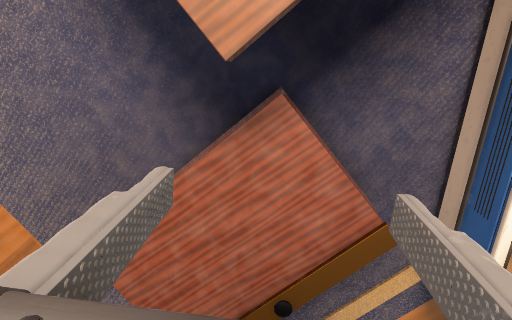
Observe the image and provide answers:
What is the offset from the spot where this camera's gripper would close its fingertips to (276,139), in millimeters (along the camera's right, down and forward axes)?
(24, -62, 461)

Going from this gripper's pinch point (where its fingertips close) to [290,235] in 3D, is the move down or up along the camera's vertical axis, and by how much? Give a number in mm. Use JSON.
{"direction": "down", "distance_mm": 131}

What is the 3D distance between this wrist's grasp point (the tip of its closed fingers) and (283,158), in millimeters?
472

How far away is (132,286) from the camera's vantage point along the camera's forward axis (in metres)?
0.773

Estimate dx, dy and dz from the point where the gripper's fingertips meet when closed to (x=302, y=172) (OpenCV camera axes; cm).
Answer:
(7.5, 0.1, 47.5)

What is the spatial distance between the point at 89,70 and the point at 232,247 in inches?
21.64

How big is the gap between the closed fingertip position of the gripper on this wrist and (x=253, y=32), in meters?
0.265

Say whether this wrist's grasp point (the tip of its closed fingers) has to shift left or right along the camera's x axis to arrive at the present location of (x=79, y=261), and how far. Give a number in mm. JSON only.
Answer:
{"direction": "left", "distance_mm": 69}

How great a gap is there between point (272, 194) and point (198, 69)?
14.16 inches

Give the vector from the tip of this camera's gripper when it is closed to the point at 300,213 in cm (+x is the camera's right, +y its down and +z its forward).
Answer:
(7.4, 8.4, 49.7)

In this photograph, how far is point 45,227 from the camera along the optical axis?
97.5 cm

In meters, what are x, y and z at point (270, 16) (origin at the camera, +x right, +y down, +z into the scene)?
(0.017, -0.164, 0.402)

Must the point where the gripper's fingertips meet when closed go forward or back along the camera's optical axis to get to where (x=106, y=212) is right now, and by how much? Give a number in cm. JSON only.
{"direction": "back", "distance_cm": 6.7}

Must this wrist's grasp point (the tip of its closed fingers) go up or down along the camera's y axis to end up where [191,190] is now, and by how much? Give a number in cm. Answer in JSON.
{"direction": "down", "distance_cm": 3.8}

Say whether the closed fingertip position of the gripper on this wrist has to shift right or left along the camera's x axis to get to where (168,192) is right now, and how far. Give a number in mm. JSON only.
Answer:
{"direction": "left", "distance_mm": 65}

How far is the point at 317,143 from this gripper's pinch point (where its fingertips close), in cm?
47.2

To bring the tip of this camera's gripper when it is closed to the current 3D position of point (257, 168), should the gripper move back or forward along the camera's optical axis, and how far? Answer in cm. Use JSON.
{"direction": "forward", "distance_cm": 47.8}

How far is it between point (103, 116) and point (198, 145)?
0.817ft

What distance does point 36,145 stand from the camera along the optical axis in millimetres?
914

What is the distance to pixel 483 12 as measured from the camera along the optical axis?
76.6 centimetres
